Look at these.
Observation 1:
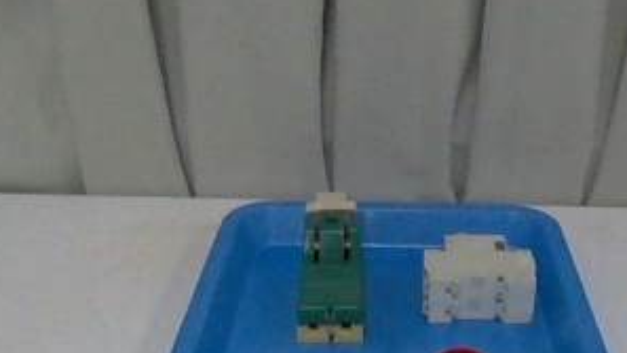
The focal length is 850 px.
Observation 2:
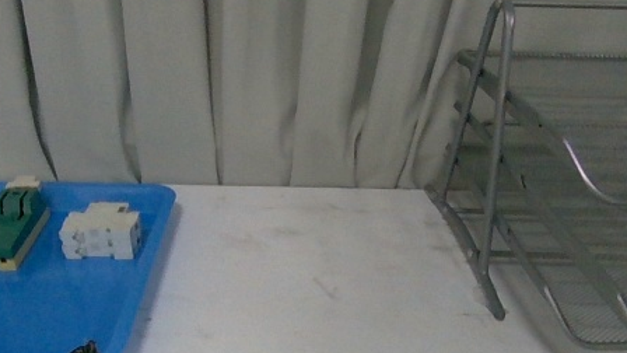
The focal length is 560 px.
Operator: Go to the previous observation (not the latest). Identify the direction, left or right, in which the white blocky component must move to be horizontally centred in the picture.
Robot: left
